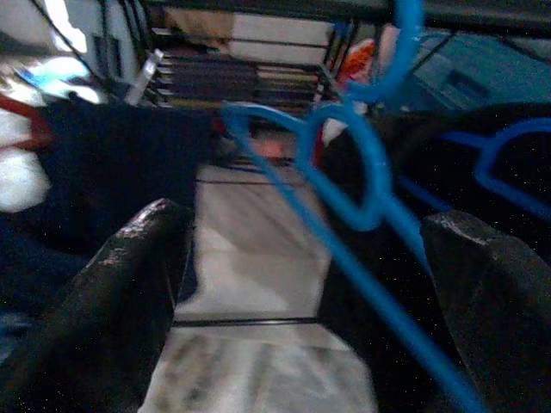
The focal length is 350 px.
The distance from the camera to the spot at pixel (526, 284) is 63 mm.
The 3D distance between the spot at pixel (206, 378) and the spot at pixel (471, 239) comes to 816 mm.
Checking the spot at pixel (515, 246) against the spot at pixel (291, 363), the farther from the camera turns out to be the spot at pixel (291, 363).
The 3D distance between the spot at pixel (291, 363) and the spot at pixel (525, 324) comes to 834 mm.
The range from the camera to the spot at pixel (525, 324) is 61 mm.
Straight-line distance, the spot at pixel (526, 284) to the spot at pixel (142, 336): 73 mm.
